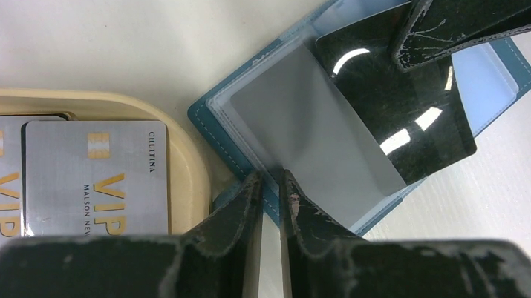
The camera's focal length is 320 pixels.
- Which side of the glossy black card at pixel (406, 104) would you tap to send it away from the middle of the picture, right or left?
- Left.
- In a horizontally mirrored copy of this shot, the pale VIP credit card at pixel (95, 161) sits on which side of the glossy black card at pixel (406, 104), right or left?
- Right.
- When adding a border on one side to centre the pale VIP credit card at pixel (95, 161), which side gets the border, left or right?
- Left.
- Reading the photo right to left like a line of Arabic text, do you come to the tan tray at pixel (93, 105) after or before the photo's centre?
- After.
